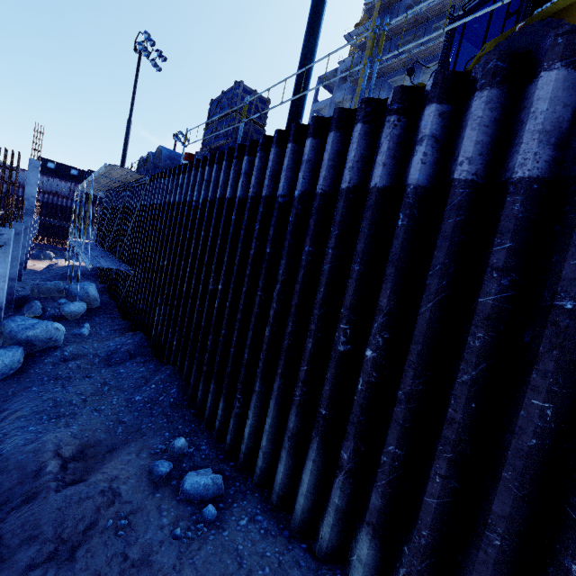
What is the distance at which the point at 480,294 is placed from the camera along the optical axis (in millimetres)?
2652

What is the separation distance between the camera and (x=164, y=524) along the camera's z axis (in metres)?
3.96

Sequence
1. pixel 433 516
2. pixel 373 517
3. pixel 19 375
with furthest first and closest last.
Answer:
1. pixel 19 375
2. pixel 373 517
3. pixel 433 516

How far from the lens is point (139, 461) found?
5113mm

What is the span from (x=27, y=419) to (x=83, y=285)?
902 cm

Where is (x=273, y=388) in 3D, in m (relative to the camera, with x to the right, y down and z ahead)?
(-0.24, 1.64, 4.71)

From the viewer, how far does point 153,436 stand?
19.5ft

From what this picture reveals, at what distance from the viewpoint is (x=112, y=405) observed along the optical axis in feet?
22.4

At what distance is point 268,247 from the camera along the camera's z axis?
5.22 metres

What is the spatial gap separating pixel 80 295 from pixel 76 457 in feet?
34.1

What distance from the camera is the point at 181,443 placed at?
5441mm

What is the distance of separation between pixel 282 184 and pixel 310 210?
846mm

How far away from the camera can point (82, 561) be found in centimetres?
346

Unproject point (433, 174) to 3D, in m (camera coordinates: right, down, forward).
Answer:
(1.62, -1.27, 3.20)

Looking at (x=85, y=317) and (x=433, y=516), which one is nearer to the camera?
(x=433, y=516)

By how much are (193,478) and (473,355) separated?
4.55 meters

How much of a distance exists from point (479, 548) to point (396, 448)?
93 cm

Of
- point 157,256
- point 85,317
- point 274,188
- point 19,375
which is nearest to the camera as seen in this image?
point 274,188

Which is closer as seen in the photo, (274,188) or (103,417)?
(274,188)

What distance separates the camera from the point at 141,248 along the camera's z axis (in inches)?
475

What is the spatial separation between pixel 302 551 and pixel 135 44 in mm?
29045

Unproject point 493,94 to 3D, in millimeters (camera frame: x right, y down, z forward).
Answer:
(1983, -1862, 2777)
